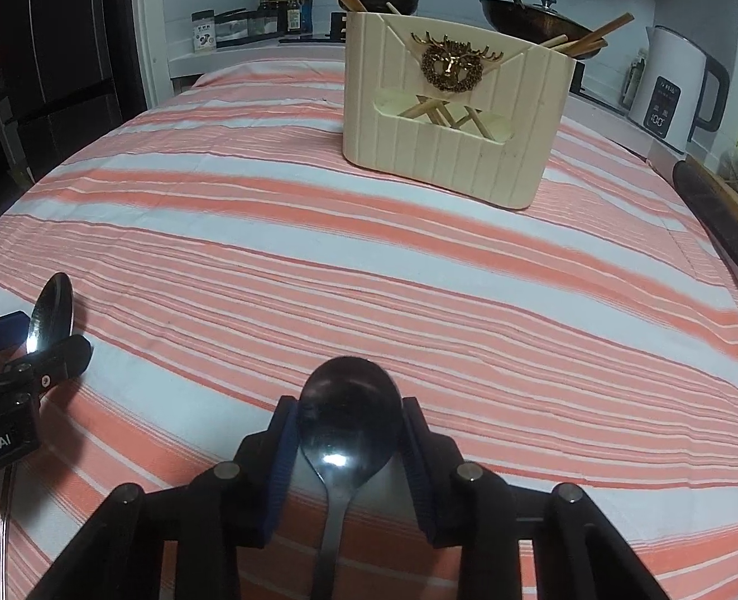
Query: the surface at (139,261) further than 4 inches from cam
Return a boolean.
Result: true
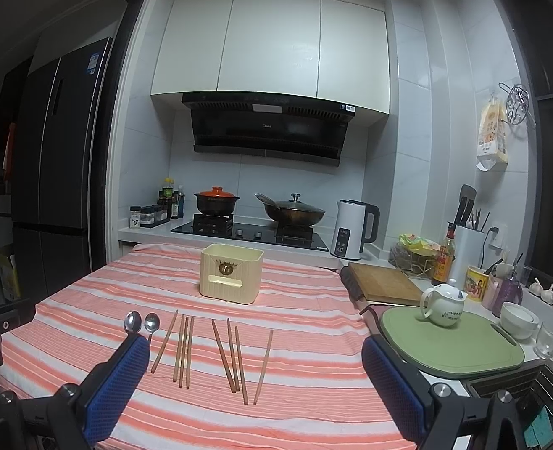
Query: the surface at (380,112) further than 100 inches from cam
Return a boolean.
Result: false
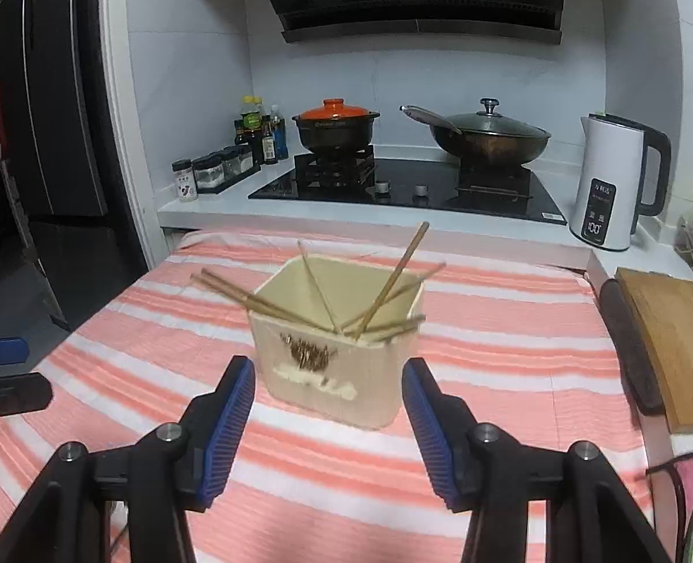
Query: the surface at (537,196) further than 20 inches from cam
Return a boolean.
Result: true
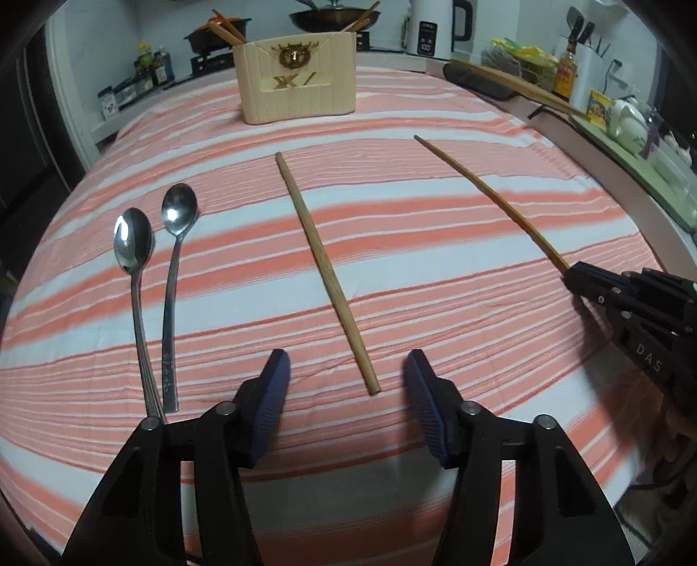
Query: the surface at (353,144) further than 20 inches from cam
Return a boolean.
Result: false
